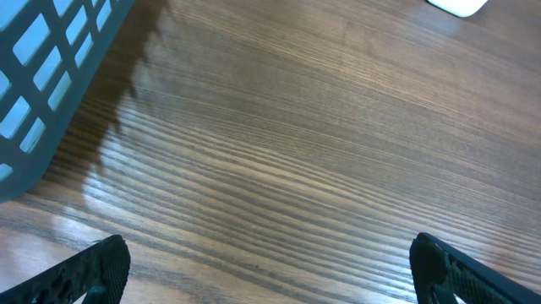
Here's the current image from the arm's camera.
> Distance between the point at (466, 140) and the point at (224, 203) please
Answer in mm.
301 mm.
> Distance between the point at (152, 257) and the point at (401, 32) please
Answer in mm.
413 mm.
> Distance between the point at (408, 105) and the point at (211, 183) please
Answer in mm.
251 mm.
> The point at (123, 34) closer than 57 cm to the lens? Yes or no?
Yes.
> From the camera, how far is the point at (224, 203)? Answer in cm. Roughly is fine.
23 cm.
